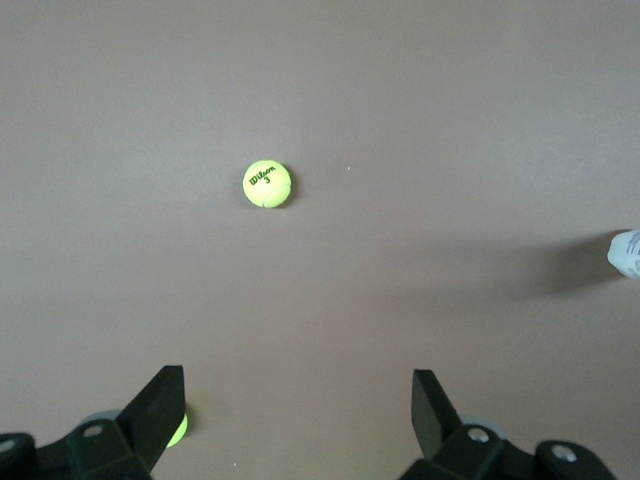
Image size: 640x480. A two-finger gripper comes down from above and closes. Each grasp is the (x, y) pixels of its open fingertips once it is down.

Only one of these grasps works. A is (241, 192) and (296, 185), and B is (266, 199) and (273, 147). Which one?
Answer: A

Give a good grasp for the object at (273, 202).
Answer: [[263, 213], [273, 154]]

